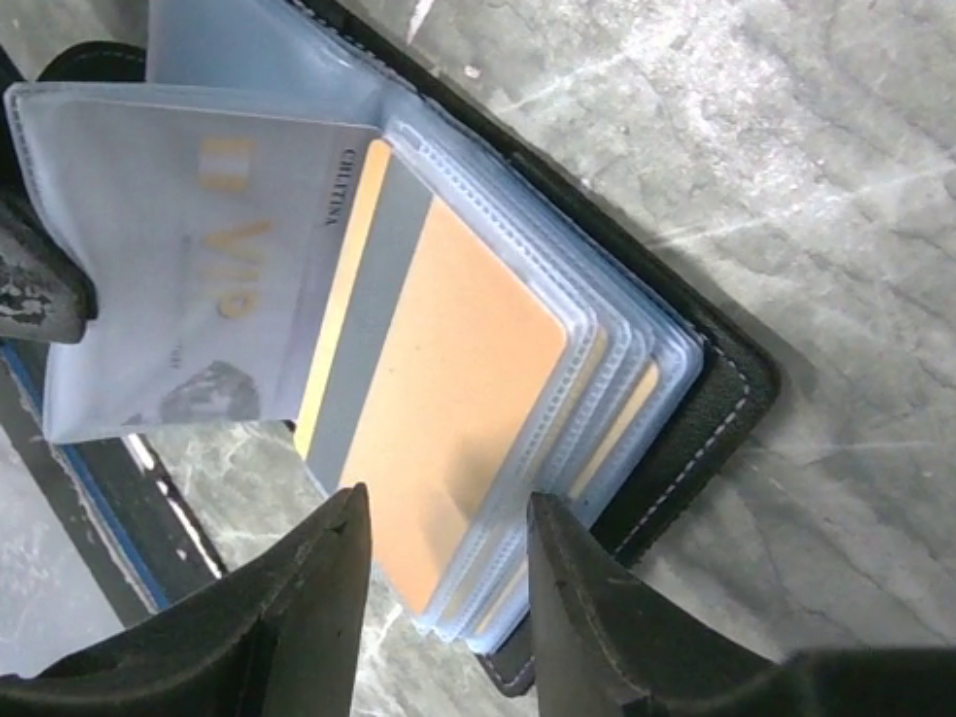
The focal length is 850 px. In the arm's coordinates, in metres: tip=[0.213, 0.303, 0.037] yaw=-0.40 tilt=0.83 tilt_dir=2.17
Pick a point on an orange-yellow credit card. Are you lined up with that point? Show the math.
Orange-yellow credit card: at (455, 387)
Spot straight below the gripper: (469, 493)
Offset right in the image ≈ -0.004 m
Offset up in the image ≈ 0.020 m
Image right, in the arm's axes = (cos(yaw), sin(yaw)) = (cos(-0.40), sin(-0.40)) = (0.921, -0.389)
Image up, in the arm's axes = (-sin(yaw), cos(yaw)) = (0.389, 0.921)
Move = offset right × image right + offset up × image up = -0.004 × (0.921, -0.389) + 0.020 × (0.389, 0.921) = (0.004, 0.020) m
Target = tip + move = (0.213, 0.303) + (0.004, 0.020) = (0.217, 0.323) m
Length of the move = √(0.004² + 0.020²) = 0.02040 m
Lined up (within 0.02 m)? 0.02040 ≥ 0.02, so no
